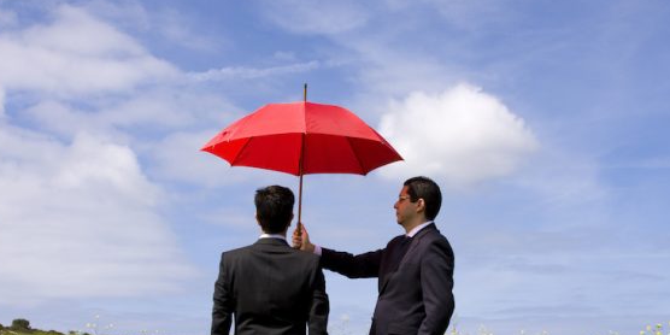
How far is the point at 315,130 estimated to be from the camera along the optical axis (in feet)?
21.8

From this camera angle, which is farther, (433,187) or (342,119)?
(342,119)

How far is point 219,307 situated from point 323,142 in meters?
2.57

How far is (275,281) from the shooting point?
518cm

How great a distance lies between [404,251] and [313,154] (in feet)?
6.61

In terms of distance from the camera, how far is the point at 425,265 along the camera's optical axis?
5296 millimetres

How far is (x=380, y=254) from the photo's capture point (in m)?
6.30

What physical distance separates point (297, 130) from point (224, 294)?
5.78ft

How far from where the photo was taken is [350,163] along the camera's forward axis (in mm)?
7607

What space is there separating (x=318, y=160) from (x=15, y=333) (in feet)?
81.0

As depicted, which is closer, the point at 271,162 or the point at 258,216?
the point at 258,216

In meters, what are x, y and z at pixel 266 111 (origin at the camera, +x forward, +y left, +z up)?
(6.96, 0.61, 0.50)

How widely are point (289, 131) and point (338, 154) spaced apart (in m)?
1.10

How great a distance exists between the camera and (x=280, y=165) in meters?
7.41

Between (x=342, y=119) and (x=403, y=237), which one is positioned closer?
(x=403, y=237)

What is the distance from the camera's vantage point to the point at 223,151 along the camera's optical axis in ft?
24.6

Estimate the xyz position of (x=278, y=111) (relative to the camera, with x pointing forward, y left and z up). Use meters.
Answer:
(6.88, 0.50, 0.50)

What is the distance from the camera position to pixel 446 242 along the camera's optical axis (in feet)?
17.8

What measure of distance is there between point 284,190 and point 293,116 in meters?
1.66

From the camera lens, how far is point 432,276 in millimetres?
5259

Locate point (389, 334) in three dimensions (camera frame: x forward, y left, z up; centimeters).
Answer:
(542, -39, -118)
